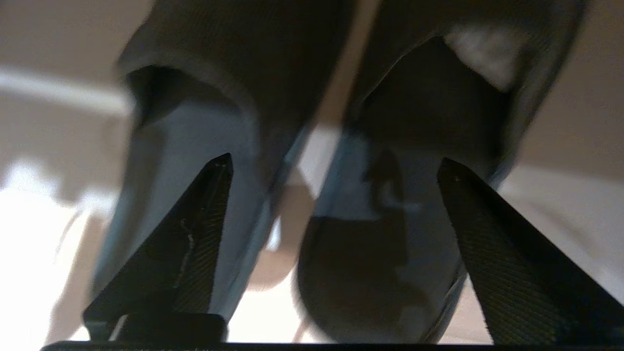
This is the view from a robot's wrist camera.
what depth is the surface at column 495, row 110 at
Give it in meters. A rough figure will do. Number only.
0.16

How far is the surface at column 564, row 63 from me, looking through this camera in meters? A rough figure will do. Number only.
0.17

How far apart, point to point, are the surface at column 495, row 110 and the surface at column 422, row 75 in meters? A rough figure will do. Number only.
0.04

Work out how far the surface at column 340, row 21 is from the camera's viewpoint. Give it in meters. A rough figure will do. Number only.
0.17

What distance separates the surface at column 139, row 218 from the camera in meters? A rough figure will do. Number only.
0.16

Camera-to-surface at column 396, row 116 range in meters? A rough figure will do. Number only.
0.15

